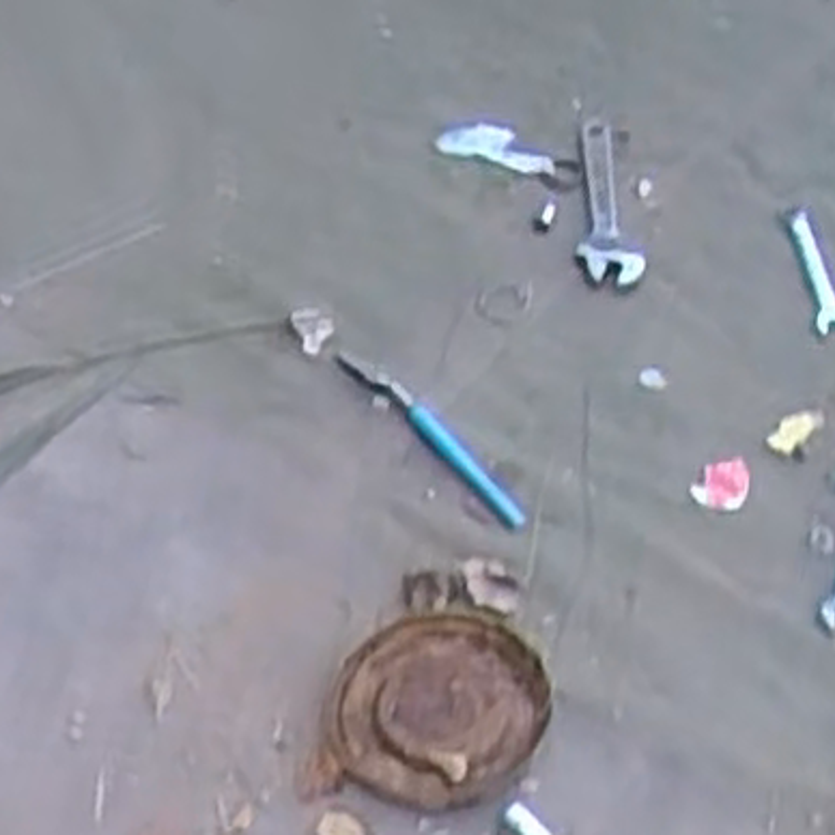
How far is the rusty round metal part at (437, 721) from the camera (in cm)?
89.4
